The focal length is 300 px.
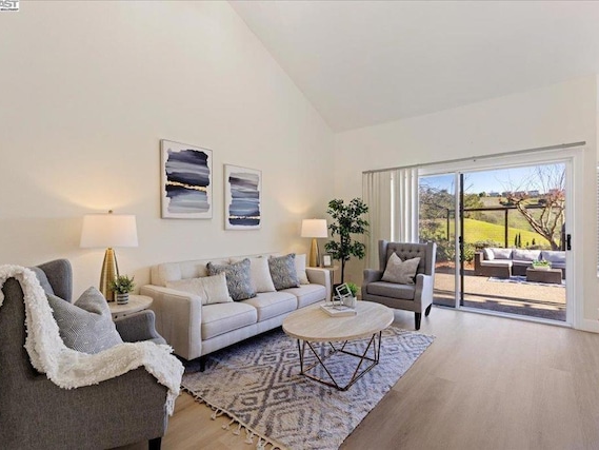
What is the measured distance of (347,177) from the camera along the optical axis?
555 cm

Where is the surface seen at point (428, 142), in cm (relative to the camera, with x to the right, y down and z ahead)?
(197, -126, 468)

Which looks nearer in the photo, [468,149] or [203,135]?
[203,135]

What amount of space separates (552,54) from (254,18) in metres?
3.51

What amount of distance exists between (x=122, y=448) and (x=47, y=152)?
7.21ft

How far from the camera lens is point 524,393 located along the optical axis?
87.6 inches

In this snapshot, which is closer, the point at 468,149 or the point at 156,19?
the point at 156,19

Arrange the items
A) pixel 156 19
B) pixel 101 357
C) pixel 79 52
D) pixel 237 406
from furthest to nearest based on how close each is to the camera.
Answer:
pixel 156 19, pixel 79 52, pixel 237 406, pixel 101 357

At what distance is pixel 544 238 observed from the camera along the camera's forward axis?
496 cm

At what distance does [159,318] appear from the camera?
260 centimetres

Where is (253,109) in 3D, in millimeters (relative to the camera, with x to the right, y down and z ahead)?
(-641, -1586, 4096)

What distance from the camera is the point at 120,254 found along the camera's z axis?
2752 mm

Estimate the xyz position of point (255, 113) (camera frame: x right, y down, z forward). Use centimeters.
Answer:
(-62, -154, 413)

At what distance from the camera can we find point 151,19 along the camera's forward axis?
2.96 meters

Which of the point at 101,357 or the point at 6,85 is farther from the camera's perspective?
the point at 6,85

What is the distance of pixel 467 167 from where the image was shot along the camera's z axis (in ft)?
14.5

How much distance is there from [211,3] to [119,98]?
178 cm

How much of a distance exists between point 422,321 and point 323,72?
3.73 meters

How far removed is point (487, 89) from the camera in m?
4.03

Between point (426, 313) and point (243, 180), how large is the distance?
3018mm

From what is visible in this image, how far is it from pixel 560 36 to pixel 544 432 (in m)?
3.75

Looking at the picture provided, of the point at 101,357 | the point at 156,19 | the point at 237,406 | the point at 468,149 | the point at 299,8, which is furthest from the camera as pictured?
the point at 468,149

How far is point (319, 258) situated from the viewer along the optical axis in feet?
16.5
